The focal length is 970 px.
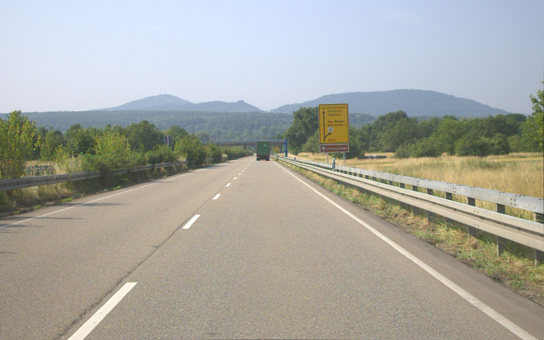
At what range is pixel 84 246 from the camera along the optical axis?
1550cm

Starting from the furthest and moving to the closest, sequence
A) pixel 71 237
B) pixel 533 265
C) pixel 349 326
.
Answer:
pixel 71 237 → pixel 533 265 → pixel 349 326

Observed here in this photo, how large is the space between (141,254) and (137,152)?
34.9 metres

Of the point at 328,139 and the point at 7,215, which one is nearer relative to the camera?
the point at 7,215

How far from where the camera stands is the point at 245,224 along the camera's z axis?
19987 mm

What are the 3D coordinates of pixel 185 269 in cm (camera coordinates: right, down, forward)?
(-110, 132, 1256)

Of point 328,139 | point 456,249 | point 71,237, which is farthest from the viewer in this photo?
point 328,139

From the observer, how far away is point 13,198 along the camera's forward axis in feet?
86.7

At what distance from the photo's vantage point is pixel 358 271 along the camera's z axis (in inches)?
487

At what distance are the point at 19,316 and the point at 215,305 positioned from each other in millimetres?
1886

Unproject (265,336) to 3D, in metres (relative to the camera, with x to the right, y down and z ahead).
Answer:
(-0.04, 1.40, 8.02)

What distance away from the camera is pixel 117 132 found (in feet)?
164

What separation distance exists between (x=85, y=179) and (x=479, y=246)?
24851mm

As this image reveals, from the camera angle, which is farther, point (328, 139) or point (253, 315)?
point (328, 139)

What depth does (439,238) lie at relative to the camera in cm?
1709

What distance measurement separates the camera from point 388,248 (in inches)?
594

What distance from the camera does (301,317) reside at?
8.85 m

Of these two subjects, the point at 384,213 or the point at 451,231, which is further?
the point at 384,213

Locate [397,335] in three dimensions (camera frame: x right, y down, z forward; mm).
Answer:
(1059, 1396, 8064)

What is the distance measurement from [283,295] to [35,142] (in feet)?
63.7

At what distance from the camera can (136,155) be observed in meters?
50.4

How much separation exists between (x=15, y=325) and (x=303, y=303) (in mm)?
2905

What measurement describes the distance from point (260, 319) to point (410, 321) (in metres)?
1.35
